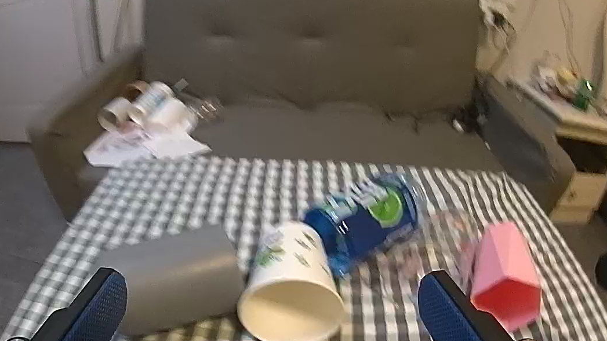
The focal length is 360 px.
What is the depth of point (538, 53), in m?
1.094
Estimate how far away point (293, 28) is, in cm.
107.7
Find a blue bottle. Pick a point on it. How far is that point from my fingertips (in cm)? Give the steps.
Where the fingertips would meet: pixel (271, 263), depth ≈ 13.1 cm
Blue bottle: pixel (360, 220), depth ≈ 28.2 cm
Ahead = object depth - fingertip depth = 28.2 - 13.1 = 15.1 cm
Right of the fingertips ≈ 7.2 cm
Down from the fingertips ≈ 0.6 cm
Straight-line distance = √(ahead² + right² + down²) = √(15.1² + 7.2² + 0.6²) = 16.7 cm
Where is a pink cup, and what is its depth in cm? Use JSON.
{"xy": [502, 275], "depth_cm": 22.5}
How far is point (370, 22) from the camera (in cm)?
104.6
